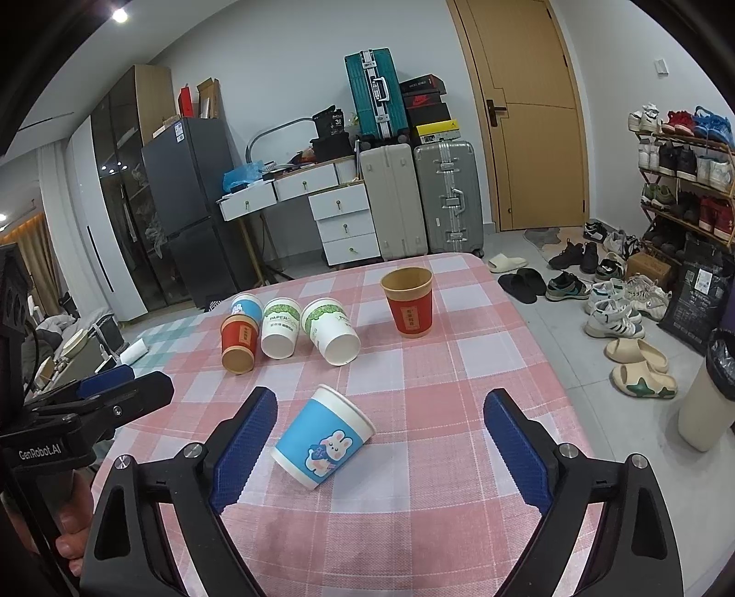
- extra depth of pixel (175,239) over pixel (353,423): 1.5 m
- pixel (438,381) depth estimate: 0.3 m
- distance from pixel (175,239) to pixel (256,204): 0.8 m
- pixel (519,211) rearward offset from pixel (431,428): 1.9 m
